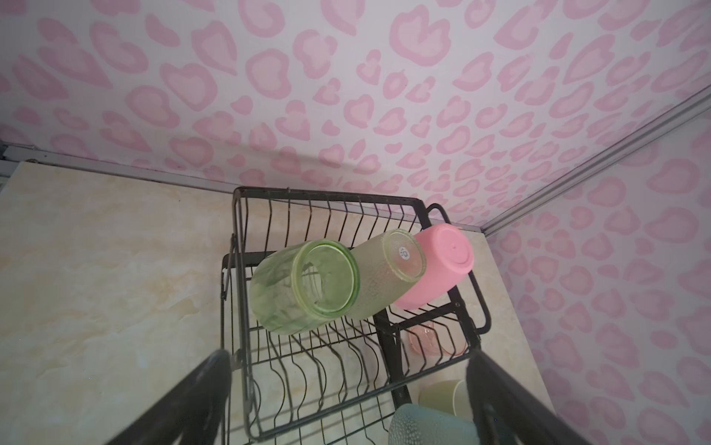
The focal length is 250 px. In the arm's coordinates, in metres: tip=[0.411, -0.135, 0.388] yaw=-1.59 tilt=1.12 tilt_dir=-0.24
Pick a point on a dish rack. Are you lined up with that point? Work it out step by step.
Dish rack: at (319, 379)
Spot straight below the gripper: (237, 397)
Offset right in the image ≈ 0.125 m
Offset up in the image ≈ 0.024 m
Image right, in the arm's axes = (cos(yaw), sin(yaw)) = (cos(-1.59), sin(-1.59)) = (-0.019, -1.000)
Image up, in the arm's axes = (-sin(yaw), cos(yaw)) = (1.000, -0.019)
Move = offset right × image right + offset up × image up = 0.125 × (-0.019, -1.000) + 0.024 × (1.000, -0.019) = (0.022, -0.125) m
Goal = tip + move = (0.411, -0.135) + (0.022, -0.125) = (0.433, -0.260) m
Length of the move = √(0.022² + (-0.125)²) = 0.127 m
Lined up (within 0.02 m)? 0.127 ≥ 0.02, so no
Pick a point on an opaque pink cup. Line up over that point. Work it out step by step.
Opaque pink cup: at (445, 244)
Spot straight below the gripper: (237, 397)
Offset right in the image ≈ 0.158 m
Offset up in the image ≈ 0.124 m
Image right, in the arm's axes = (cos(yaw), sin(yaw)) = (cos(-1.59), sin(-1.59)) = (-0.019, -1.000)
Image up, in the arm's axes = (-sin(yaw), cos(yaw)) = (1.000, -0.019)
Move = offset right × image right + offset up × image up = 0.158 × (-0.019, -1.000) + 0.124 × (1.000, -0.019) = (0.121, -0.160) m
Goal = tip + move = (0.411, -0.135) + (0.121, -0.160) = (0.532, -0.295) m
Length of the move = √(0.121² + (-0.160)²) = 0.201 m
Lined up before moving (within 0.02 m)? 0.201 ≥ 0.02, so no
